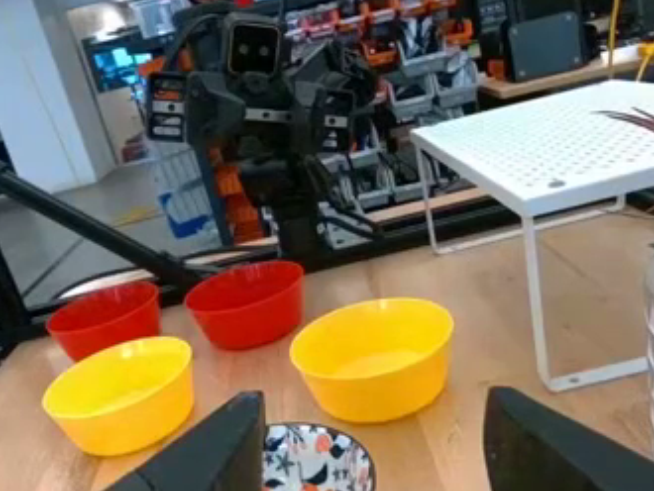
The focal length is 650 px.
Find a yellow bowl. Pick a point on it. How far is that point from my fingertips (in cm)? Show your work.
Where the fingertips would meet: pixel (370, 414), depth ~ 10.9 cm
Yellow bowl: pixel (373, 349), depth ~ 52.1 cm
Ahead = object depth - fingertip depth = 52.1 - 10.9 = 41.2 cm
Right of the fingertips ~ 4.2 cm
Down from the fingertips ~ 1.7 cm
Distance = sqrt(ahead**2 + right**2 + down**2) = sqrt(41.2**2 + 4.2**2 + 1.7**2) = 41.4 cm
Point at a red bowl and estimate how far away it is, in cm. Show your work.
Position in the image: (268, 303)
Edges: (196, 318), (303, 294)
Size in pixels = sqrt((303 - 196)**2 + (318 - 294)**2) = 110 px
Actual size ~ 10.2 cm
Distance = focal length * actual size / size in pixels = 650 * 10.2 / 110 = 60.3 cm
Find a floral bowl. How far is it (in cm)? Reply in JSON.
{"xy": [316, 462], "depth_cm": 34.4}
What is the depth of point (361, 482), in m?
0.316
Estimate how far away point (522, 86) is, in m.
2.086
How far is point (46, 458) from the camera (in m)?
0.506
